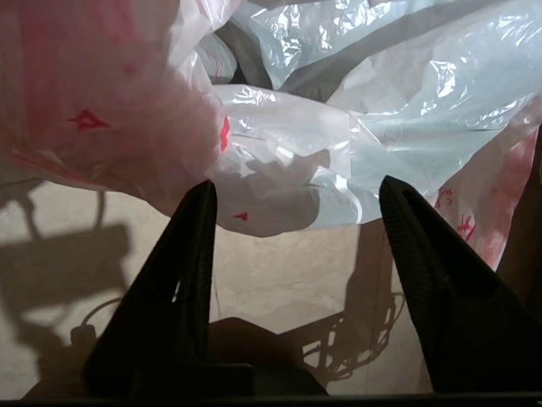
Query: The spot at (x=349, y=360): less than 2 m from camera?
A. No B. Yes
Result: B.
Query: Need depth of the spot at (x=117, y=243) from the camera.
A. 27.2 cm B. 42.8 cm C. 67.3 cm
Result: B.
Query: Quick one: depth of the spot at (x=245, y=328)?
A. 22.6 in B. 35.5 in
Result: A.
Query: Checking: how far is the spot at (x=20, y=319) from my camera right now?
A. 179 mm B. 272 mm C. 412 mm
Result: C.
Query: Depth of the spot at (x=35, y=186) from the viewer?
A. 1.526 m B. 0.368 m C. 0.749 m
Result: B.
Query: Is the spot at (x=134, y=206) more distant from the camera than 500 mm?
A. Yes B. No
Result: B.
